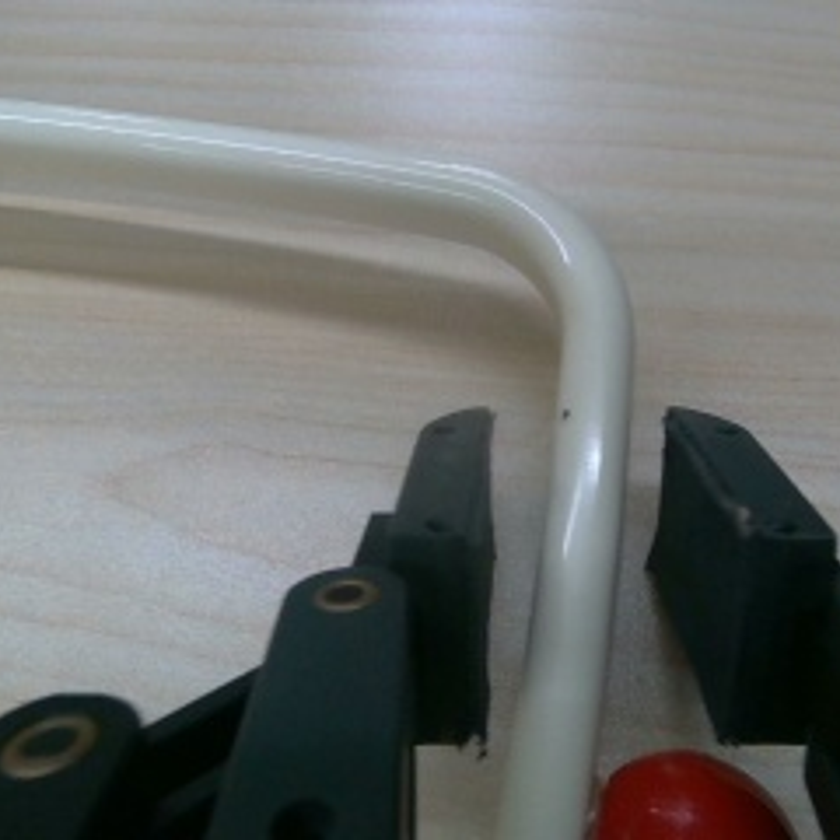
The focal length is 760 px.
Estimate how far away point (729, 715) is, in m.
0.073
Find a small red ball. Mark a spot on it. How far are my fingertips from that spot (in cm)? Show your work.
Where the fingertips would meet: at (566, 464), depth ~ 11.2 cm
Small red ball: at (684, 799), depth ~ 6.5 cm
Forward = object depth - fingertip depth = 6.5 - 11.2 = -4.7 cm
Right of the fingertips ~ 0.7 cm
Down from the fingertips ~ 2.6 cm
Distance = sqrt(forward**2 + right**2 + down**2) = sqrt((-4.7)**2 + 0.7**2 + 2.6**2) = 5.4 cm
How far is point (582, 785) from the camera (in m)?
0.067
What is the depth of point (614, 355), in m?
0.084
